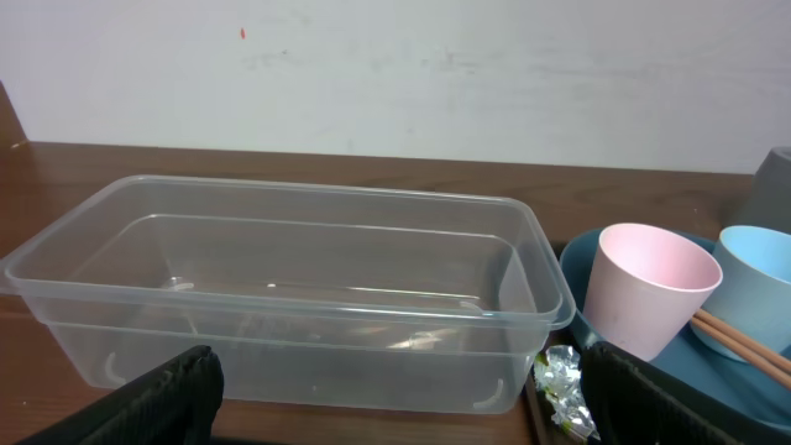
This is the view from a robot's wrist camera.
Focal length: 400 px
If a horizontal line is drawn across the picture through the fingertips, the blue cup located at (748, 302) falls above it.
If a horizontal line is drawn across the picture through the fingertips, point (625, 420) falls below it.
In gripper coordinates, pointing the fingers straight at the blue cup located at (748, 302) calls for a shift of 0.240 metres to the right and 0.096 metres down.
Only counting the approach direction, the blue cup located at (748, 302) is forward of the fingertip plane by 0.151 metres.
